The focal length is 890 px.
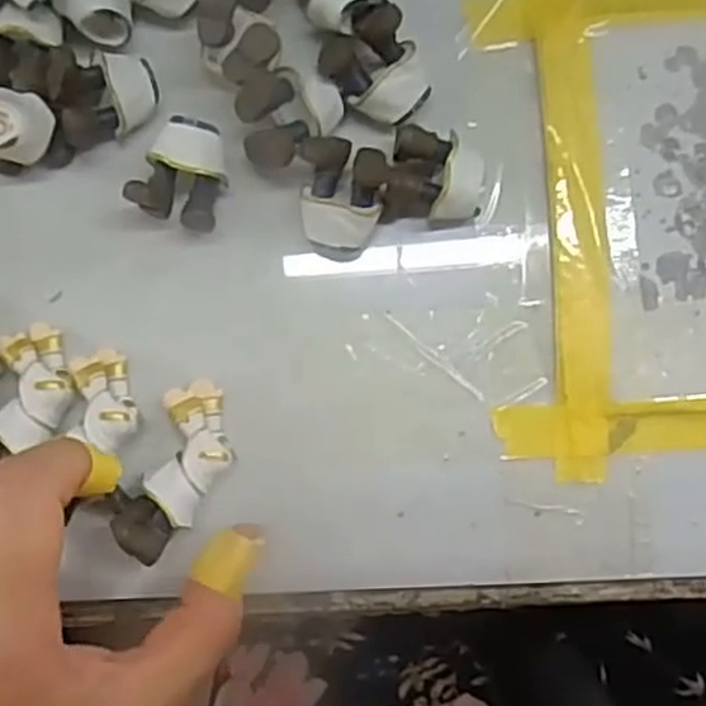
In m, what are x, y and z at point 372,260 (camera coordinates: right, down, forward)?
(0.005, -0.027, 0.262)

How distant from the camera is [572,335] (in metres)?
0.256

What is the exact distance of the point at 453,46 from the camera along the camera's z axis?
263 mm

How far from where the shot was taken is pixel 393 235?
0.860 ft

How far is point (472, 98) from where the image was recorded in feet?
0.859

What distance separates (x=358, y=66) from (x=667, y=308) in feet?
0.363

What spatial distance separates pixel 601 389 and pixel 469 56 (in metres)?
0.104

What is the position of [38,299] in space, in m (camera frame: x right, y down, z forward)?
(-0.095, -0.016, 0.266)

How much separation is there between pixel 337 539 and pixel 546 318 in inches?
3.45

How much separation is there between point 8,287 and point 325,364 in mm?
98

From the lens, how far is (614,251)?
0.838ft

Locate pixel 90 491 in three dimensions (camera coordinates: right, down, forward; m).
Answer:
(-0.066, 0.035, 0.219)

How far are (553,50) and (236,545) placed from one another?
16.5 centimetres

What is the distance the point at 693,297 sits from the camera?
254mm

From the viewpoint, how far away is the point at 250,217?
26.5 centimetres

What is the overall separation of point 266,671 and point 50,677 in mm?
235

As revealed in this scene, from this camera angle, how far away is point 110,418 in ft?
0.806

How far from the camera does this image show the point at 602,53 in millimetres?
259
